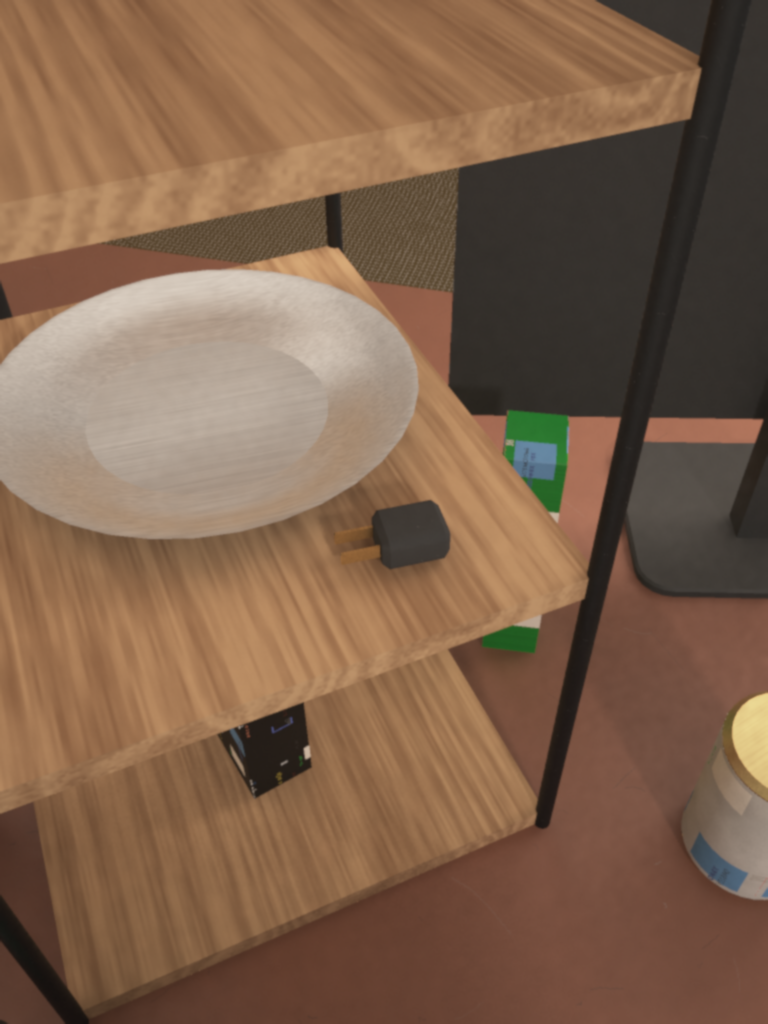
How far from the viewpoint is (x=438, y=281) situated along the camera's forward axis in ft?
8.629

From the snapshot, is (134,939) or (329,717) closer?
(134,939)

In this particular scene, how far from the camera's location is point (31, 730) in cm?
36.2

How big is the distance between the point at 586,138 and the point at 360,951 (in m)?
0.443

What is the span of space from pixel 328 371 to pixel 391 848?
280 mm

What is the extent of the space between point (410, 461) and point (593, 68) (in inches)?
9.23

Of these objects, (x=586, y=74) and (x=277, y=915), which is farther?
(x=277, y=915)

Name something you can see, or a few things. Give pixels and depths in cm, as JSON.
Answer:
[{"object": "plug", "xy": [401, 536], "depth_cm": 40.7}]

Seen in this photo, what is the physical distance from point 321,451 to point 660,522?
0.377 m

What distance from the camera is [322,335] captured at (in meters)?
0.528

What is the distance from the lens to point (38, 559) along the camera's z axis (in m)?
0.425

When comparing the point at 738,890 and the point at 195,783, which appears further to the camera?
the point at 195,783

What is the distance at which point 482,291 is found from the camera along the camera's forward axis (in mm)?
614

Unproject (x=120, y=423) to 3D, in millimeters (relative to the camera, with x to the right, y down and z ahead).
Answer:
(-137, -46, 486)

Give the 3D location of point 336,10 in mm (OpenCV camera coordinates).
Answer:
(-15, -159, 298)

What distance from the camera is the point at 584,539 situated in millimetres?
745

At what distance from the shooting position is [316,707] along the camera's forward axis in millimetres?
621

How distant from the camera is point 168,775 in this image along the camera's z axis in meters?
0.587
